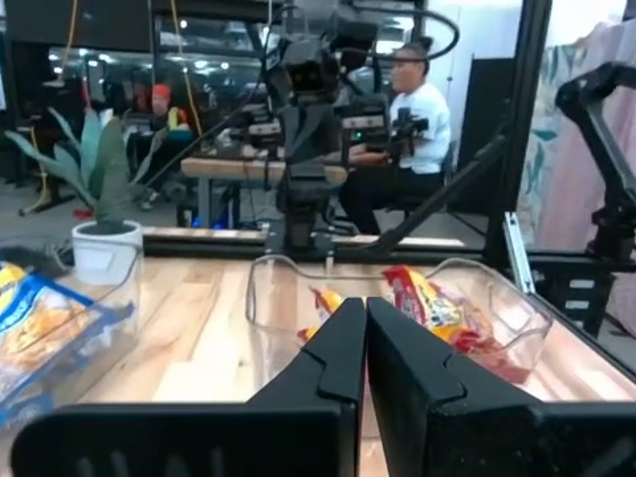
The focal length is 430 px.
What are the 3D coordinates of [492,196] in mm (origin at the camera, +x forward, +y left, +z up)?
(834, -341, 81)

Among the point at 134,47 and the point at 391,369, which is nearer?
the point at 391,369

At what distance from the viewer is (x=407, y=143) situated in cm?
255.0

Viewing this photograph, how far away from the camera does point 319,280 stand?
731mm

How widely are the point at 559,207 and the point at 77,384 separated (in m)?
3.956

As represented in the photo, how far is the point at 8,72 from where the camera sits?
12.210ft

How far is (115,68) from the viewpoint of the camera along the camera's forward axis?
12.806 feet

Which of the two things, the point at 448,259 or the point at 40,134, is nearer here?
the point at 448,259

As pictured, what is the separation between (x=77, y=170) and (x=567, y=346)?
69.5 cm

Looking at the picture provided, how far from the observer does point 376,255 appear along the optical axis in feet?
2.716

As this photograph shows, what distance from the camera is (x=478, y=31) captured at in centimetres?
455.0

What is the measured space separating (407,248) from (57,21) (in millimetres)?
4208

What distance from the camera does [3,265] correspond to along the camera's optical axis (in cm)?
38.9

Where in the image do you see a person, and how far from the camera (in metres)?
(418, 113), 2.521 metres

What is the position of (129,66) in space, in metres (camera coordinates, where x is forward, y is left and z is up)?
(3.922, 1.715, 1.559)

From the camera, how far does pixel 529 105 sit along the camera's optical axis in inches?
30.17

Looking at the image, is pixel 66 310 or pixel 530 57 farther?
pixel 530 57

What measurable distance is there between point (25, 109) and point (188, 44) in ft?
5.012
